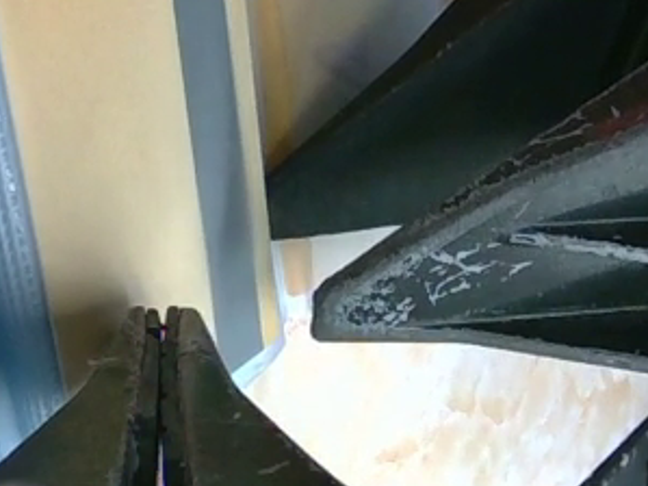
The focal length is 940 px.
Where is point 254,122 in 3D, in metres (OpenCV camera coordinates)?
(-0.013, -0.022, 0.169)

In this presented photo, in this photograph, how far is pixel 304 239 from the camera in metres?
0.204

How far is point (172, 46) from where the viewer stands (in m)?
0.148

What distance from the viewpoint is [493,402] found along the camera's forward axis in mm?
301

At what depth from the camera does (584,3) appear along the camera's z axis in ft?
0.589

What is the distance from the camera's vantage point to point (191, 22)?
15.1 cm

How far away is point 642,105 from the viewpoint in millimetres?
151

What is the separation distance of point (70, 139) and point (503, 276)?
0.079 metres

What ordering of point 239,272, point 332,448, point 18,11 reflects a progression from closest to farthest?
point 18,11 < point 239,272 < point 332,448

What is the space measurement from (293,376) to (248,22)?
0.276ft

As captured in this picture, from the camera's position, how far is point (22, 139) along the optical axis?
0.425 ft

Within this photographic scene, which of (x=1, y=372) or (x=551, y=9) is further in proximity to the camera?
(x=551, y=9)

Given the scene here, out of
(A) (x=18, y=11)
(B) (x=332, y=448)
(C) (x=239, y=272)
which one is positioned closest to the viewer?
(A) (x=18, y=11)

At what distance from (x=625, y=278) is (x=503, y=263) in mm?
26

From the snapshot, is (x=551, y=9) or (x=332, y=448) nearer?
(x=551, y=9)

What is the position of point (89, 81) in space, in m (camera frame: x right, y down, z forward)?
(-0.035, -0.024, 0.136)

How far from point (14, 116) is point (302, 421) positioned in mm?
114

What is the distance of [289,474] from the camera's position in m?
0.084

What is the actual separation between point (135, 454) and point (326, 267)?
0.126 meters

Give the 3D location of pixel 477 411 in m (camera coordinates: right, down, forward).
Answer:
(0.044, 0.050, 0.294)

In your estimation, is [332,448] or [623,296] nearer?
[623,296]

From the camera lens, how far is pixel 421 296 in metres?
0.166

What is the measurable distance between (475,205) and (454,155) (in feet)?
0.118
